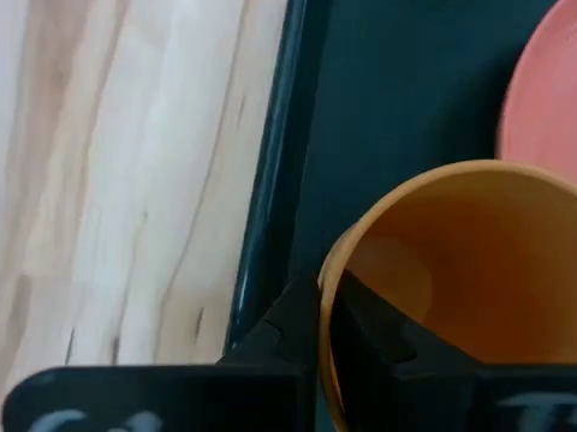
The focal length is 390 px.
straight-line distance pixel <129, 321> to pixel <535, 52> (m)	0.216
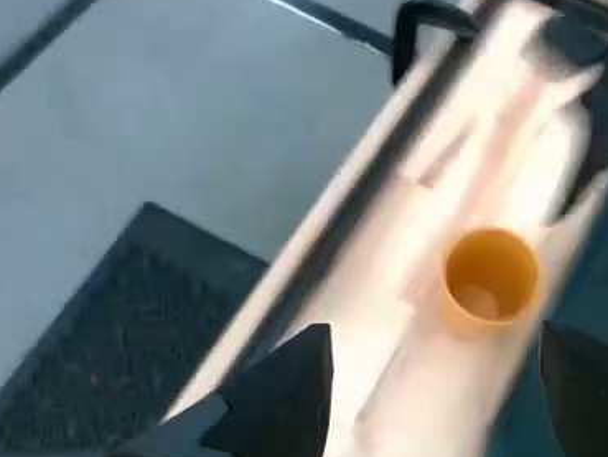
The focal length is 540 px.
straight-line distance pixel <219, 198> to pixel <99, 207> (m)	0.315
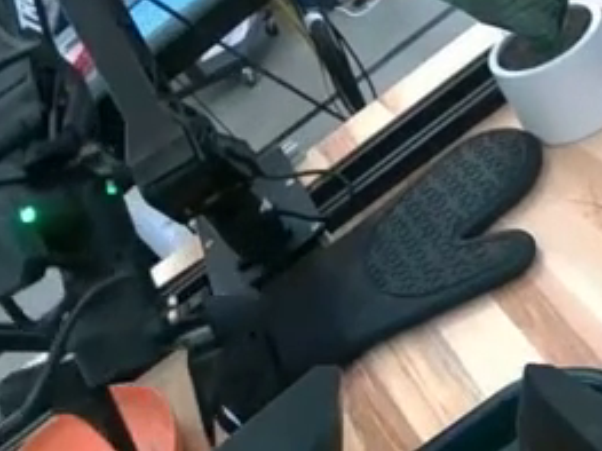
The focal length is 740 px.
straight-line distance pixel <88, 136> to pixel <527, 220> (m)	0.331
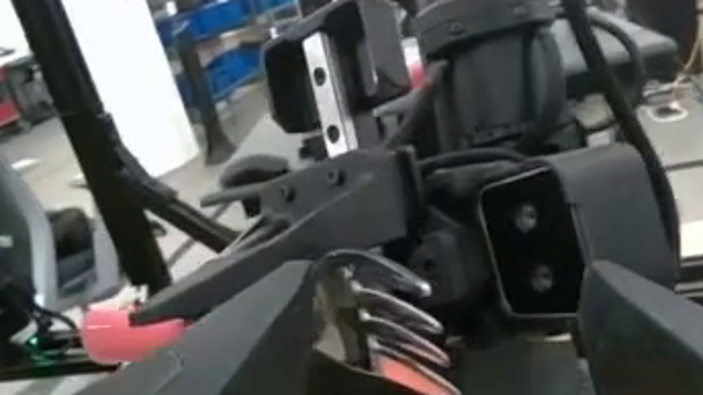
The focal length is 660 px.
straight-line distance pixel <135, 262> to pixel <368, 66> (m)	0.585
